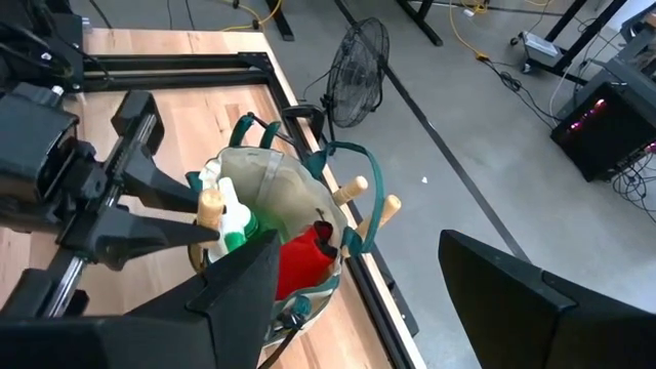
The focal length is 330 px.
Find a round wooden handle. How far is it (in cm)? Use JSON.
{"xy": [356, 186], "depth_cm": 34.7}
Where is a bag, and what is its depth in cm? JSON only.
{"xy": [281, 190], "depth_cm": 40.5}
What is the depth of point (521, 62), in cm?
314.4
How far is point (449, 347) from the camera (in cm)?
132.6
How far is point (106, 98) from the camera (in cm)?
54.3
